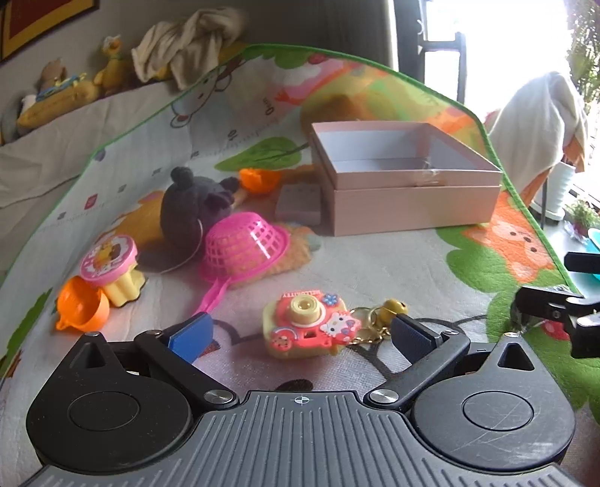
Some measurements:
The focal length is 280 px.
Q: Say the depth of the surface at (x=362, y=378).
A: About 15.1cm.
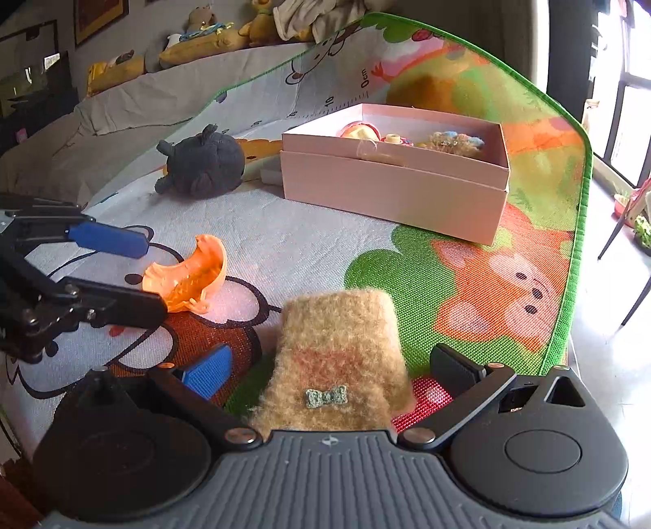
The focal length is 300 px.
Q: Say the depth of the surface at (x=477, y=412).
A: About 6.2cm.
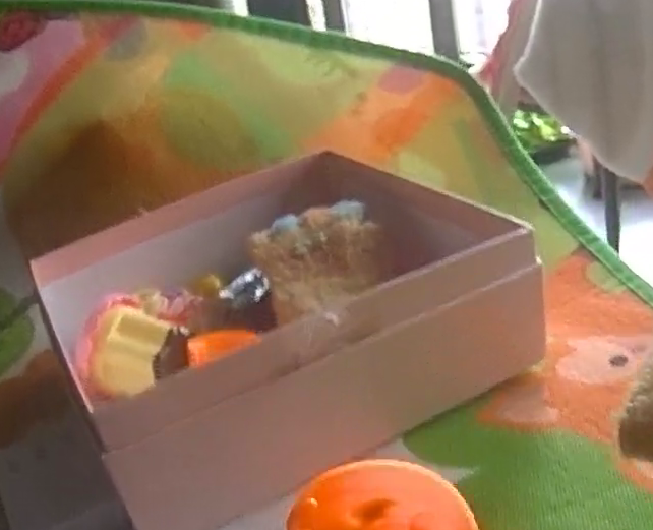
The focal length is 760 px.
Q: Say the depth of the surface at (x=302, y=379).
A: About 27.6cm.
